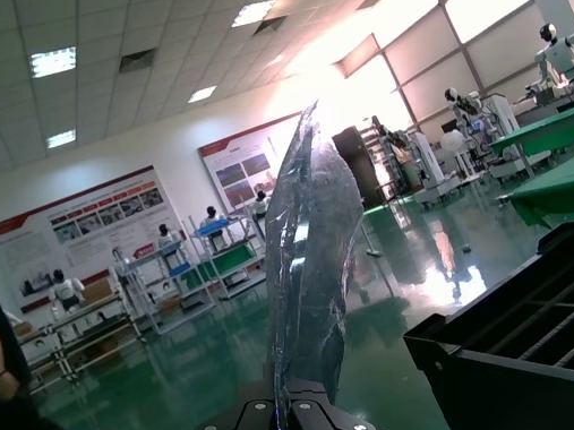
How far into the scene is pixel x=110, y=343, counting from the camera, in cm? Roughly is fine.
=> 658
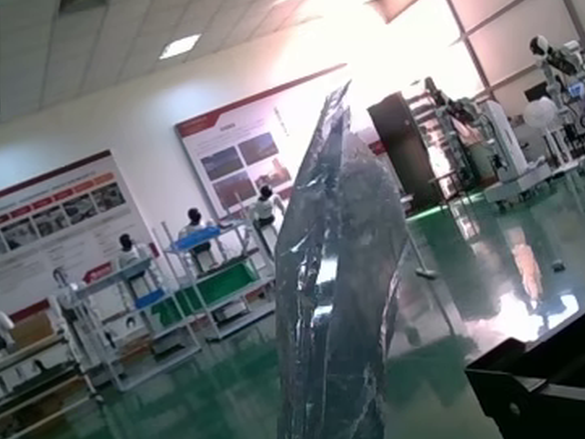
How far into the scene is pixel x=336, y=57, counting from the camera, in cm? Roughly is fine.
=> 952
